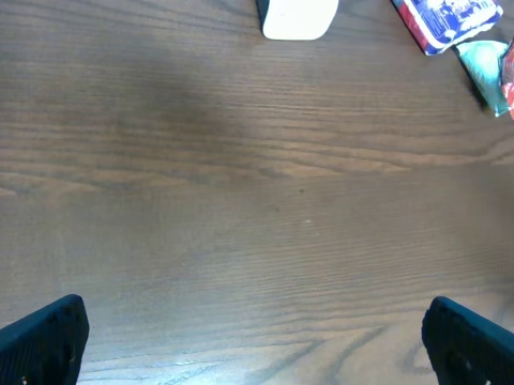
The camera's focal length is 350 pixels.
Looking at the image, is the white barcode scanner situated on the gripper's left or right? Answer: Right
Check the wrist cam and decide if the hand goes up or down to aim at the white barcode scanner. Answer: Up
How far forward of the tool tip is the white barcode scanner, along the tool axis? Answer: 15.8 inches
